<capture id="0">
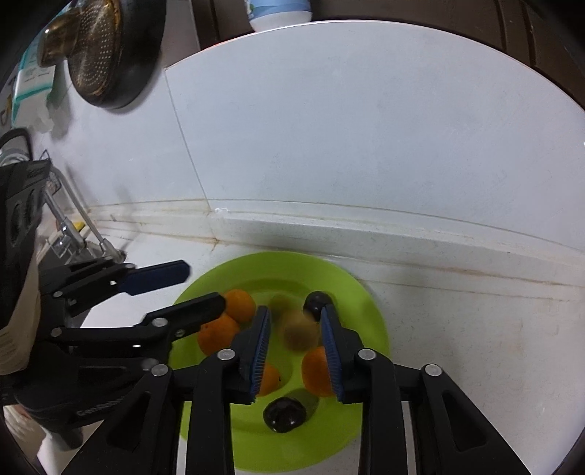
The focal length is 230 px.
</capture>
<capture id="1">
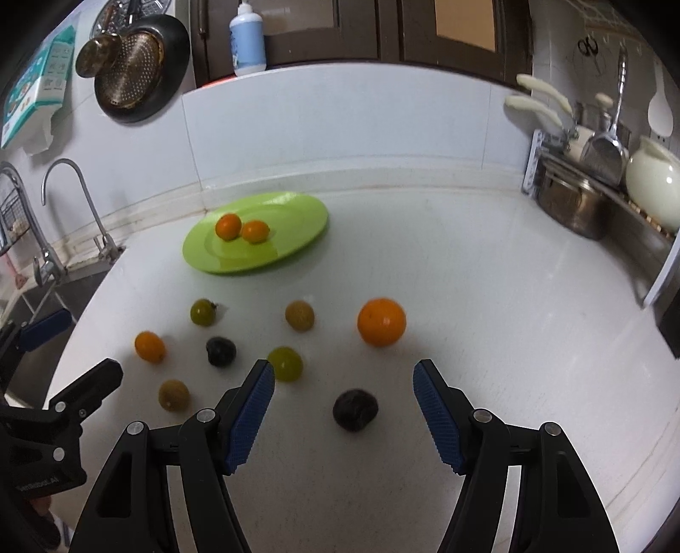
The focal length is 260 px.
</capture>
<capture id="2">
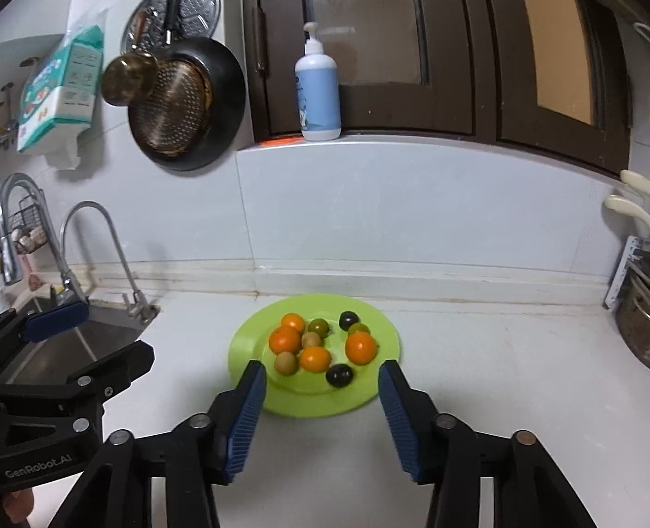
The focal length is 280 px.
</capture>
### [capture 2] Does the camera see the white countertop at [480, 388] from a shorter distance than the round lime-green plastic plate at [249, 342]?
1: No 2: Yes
2

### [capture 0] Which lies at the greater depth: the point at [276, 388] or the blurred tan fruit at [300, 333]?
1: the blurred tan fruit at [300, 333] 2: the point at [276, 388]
1

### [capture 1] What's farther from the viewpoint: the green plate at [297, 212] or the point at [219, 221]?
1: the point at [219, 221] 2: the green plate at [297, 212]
2

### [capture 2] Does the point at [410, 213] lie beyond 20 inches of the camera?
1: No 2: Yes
1

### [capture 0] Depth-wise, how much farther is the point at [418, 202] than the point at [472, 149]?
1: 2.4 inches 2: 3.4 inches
1

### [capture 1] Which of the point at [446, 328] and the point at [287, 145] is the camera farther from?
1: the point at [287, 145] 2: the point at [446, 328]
1

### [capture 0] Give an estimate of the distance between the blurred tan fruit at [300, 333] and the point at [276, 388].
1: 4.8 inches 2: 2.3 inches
2

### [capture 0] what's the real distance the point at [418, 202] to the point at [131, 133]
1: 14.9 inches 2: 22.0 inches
1

